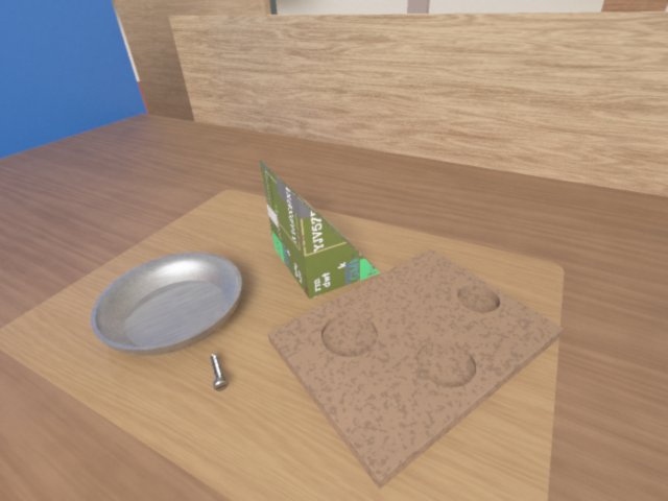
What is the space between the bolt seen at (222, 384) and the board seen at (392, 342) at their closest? About 4.5 centimeters.
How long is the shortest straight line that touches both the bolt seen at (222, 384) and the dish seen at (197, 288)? About 1.6 centimeters.
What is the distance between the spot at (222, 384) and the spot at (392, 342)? About 14.0 centimeters.
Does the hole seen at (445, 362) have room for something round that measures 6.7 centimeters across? No.
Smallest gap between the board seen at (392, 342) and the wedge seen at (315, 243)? About 1.4 centimeters.
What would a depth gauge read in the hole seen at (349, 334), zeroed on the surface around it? About 0.6 centimeters.
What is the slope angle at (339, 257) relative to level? About 90°.
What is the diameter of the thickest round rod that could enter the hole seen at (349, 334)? About 4.9 centimeters.
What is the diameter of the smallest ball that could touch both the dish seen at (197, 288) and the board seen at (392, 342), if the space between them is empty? About 3.9 centimeters.
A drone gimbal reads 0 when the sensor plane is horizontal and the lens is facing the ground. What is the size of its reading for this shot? About 55°.
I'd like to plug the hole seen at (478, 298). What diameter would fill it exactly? About 3.8 centimeters.
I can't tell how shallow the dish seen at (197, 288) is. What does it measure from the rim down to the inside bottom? About 2.3 centimeters.
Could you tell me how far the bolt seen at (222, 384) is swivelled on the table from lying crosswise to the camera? About 65°.
